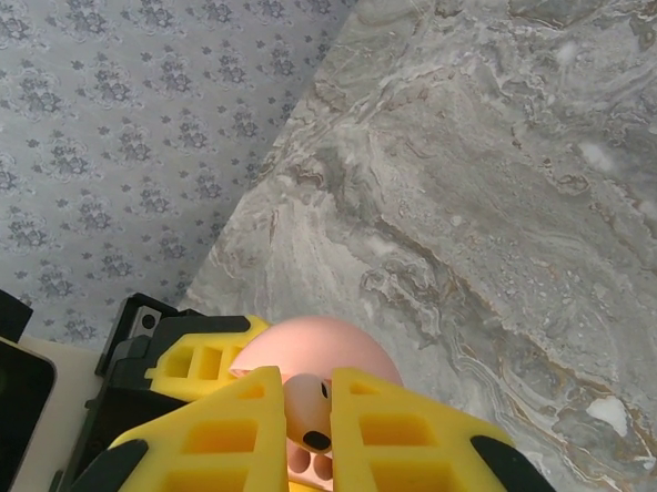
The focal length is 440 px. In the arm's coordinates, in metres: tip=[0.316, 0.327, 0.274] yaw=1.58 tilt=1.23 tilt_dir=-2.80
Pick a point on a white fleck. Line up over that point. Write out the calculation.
White fleck: at (608, 409)
Where the gripper would land: (308, 389)
Error right in the picture ≈ 0.013 m
Error up in the picture ≈ 0.037 m, ignoring height (the point only appears below the landing spot because of the viewpoint)
Picture right, in the arm's axes = (cos(yaw), sin(yaw)) = (cos(1.58), sin(1.58)) = (-0.009, 1.000)
Picture up, in the arm's axes = (-sin(yaw), cos(yaw)) = (-1.000, -0.009)
Move = error right * picture right + error up * picture up = 0.013 * (-0.009, 1.000) + 0.037 * (-1.000, -0.009) = (-0.037, 0.013) m
New position = tip + move = (0.316, 0.327) + (-0.037, 0.013) = (0.279, 0.340) m
Length of the move = sqrt((-0.037)^2 + 0.013^2) = 0.039 m
Lined up already (within 0.02 m)? 0.039 >= 0.02, so no
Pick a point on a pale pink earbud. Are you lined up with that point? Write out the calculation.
Pale pink earbud: at (307, 392)
Where the gripper would land: (308, 389)
Error right in the picture ≈ 0.005 m
Error up in the picture ≈ -0.003 m
Picture right, in the arm's axes = (cos(yaw), sin(yaw)) = (cos(1.58), sin(1.58)) = (-0.009, 1.000)
Picture up, in the arm's axes = (-sin(yaw), cos(yaw)) = (-1.000, -0.009)
Move = error right * picture right + error up * picture up = 0.005 * (-0.009, 1.000) + (-0.003) * (-1.000, -0.009) = (0.003, 0.005) m
New position = tip + move = (0.316, 0.327) + (0.003, 0.005) = (0.319, 0.332) m
Length of the move = sqrt(0.003^2 + 0.005^2) = 0.006 m
Lined up (within 0.02 m)? 0.006 < 0.02, so yes
